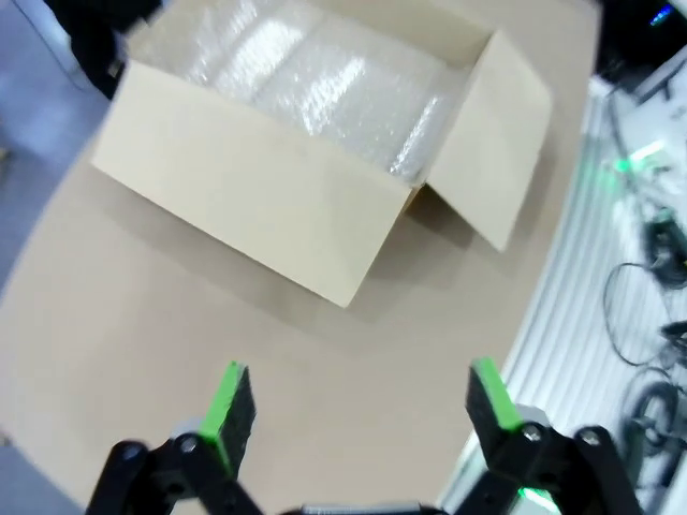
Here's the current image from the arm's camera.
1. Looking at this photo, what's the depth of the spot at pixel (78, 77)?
56.2 inches
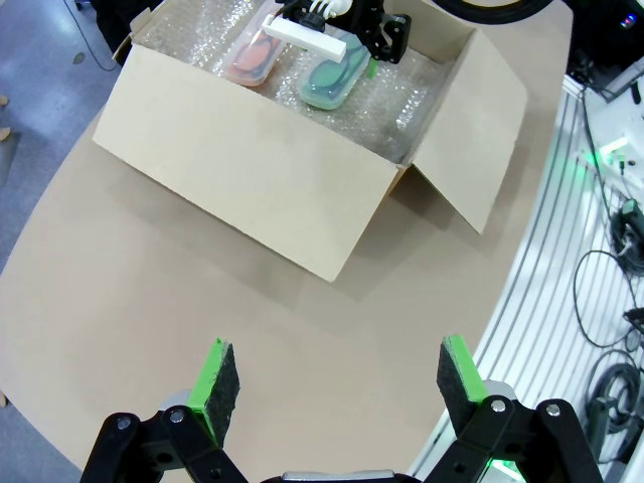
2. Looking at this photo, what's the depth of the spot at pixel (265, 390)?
14.9 inches
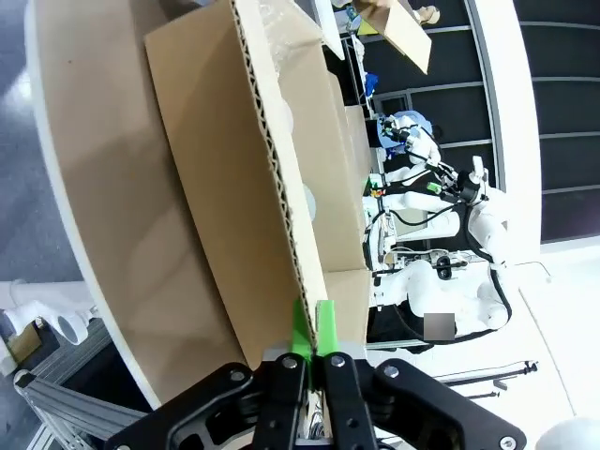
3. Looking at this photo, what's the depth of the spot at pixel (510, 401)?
104.6 inches
